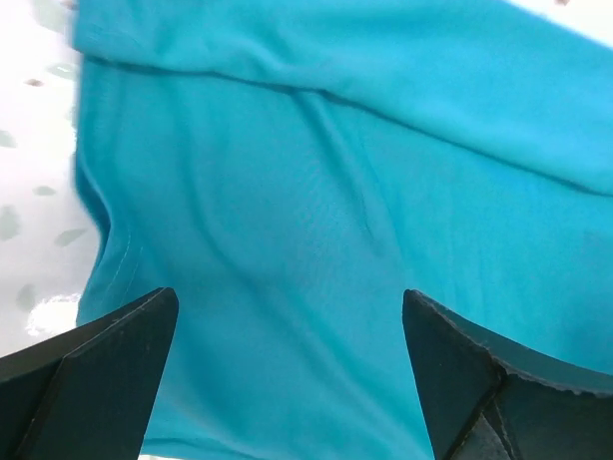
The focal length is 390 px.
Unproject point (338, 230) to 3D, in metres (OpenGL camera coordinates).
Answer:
(0.019, 0.000, -0.234)

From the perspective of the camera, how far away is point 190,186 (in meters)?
0.208

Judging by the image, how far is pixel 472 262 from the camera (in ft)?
0.862

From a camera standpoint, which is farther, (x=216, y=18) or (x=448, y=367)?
(x=216, y=18)

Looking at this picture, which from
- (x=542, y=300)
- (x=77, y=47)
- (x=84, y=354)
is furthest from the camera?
(x=542, y=300)

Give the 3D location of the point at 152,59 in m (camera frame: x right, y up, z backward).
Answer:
(-0.077, 0.086, -0.195)

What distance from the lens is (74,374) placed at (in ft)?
0.271

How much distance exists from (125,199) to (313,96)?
0.117 metres

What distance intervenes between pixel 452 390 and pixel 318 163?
155mm

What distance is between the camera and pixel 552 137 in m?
0.270

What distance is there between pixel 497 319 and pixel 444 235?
76 millimetres

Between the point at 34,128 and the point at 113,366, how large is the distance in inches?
5.85

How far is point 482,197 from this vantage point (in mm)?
262

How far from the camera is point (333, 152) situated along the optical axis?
229 millimetres

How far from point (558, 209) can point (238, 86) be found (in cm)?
24.1

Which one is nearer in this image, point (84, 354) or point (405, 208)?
point (84, 354)

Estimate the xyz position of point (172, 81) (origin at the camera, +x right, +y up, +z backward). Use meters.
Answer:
(-0.070, 0.077, -0.203)

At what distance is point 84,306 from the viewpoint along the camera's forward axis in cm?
19.9

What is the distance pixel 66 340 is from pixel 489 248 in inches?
9.97

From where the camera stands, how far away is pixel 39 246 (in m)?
0.193

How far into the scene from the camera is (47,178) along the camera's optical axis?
19.2 centimetres

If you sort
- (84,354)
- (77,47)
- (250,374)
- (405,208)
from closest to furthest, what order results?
1. (84,354)
2. (77,47)
3. (250,374)
4. (405,208)

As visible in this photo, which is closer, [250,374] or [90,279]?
[90,279]
